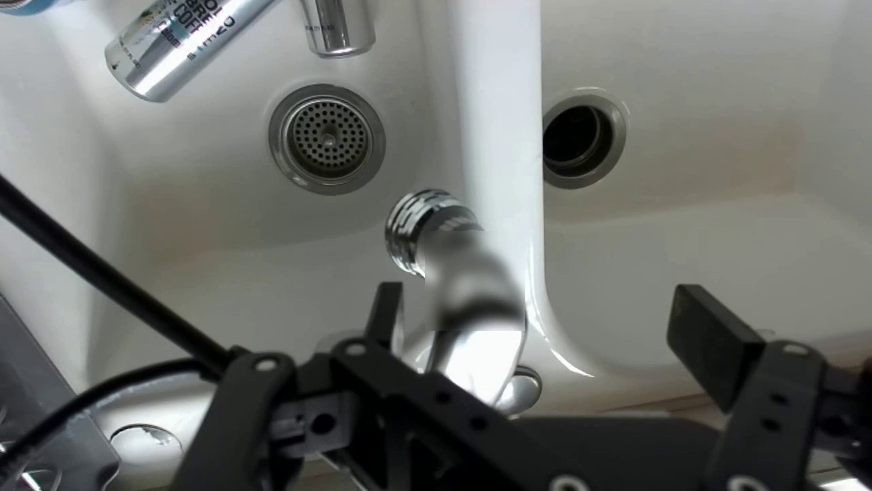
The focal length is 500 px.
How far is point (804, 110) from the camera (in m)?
0.61
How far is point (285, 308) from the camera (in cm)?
48.6
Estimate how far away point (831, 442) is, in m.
0.11
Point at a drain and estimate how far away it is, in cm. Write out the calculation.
Position in the image: (325, 123)
Endpoints: (269, 139), (384, 139)
Apparent size = 384 - 269 = 115 px
True size ~ 11.5 cm
Depth = focal length * true size / apparent size = 500 * 11.5 / 115 = 50.0 cm
